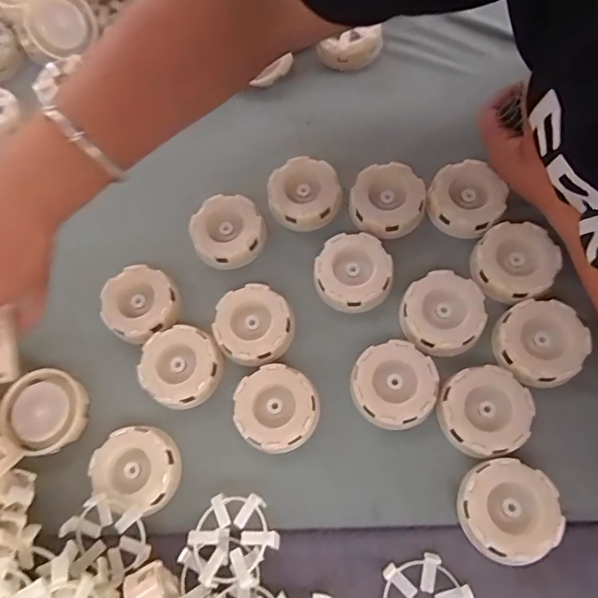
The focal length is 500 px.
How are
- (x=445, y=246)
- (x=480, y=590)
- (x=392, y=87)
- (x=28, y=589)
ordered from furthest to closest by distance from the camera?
(x=392, y=87) > (x=445, y=246) > (x=480, y=590) > (x=28, y=589)

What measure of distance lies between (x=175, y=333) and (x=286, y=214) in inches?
5.30

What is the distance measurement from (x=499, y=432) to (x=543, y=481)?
3.9 centimetres

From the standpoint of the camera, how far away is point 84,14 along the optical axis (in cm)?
50.3

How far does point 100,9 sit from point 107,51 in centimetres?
25.3

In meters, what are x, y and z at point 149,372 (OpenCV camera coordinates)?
(-0.115, 0.056, 0.383)

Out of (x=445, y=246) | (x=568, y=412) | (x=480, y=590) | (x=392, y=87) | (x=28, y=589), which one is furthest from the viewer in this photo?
(x=392, y=87)

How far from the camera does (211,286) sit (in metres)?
0.420

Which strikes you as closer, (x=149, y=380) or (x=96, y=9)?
(x=149, y=380)

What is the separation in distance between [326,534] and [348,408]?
0.089 meters

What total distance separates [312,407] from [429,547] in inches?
4.73

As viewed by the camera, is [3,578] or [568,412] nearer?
[3,578]

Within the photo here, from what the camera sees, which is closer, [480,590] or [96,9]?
[480,590]

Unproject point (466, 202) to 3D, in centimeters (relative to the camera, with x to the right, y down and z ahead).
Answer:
(13.6, -7.9, 40.7)

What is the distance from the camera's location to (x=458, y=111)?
1.454 ft

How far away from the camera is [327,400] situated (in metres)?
0.383

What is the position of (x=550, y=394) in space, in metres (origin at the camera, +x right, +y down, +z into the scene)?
(0.182, 0.069, 0.361)

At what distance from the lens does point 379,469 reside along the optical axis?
361 millimetres

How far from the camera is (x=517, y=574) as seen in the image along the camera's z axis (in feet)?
1.039

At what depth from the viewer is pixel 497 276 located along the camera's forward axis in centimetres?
37.4

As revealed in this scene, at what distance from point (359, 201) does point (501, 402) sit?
0.189 meters

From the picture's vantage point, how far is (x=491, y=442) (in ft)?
1.104

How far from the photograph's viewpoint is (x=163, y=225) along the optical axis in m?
0.450
